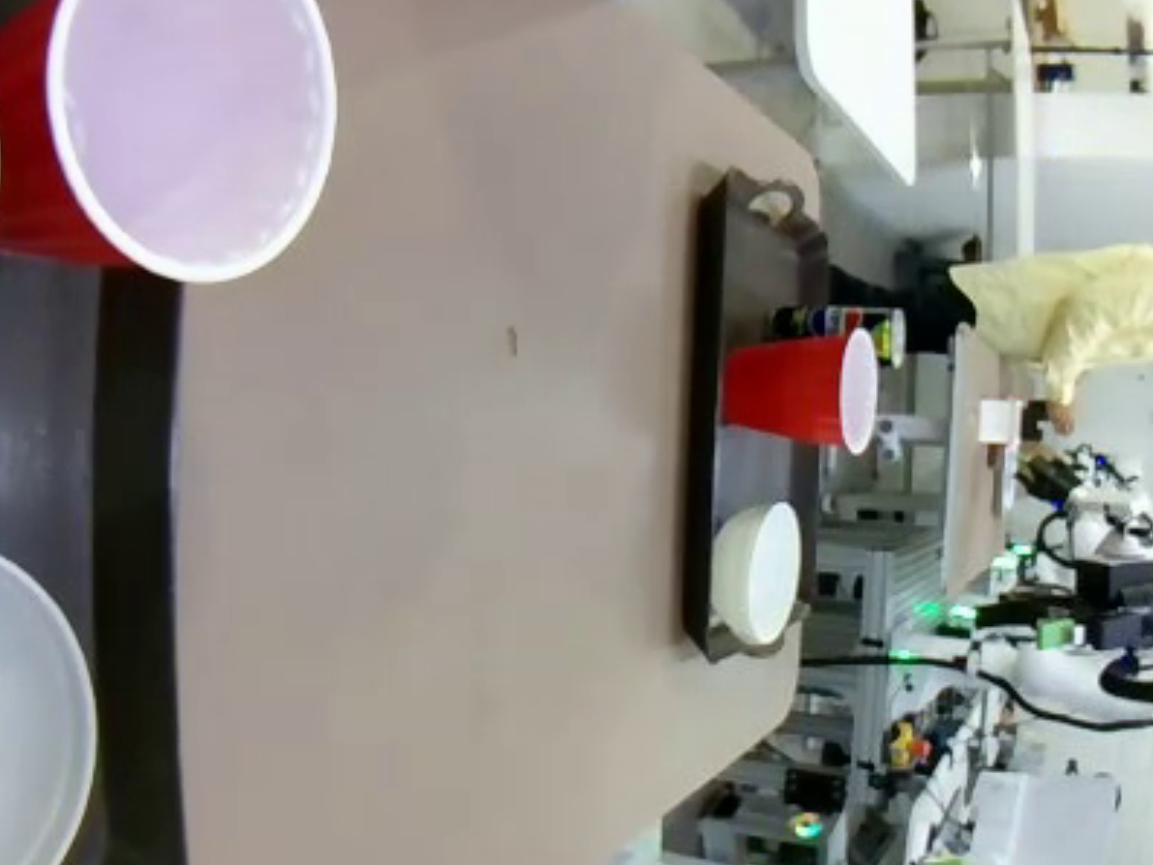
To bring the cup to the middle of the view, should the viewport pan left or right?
right

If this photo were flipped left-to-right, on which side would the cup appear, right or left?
left

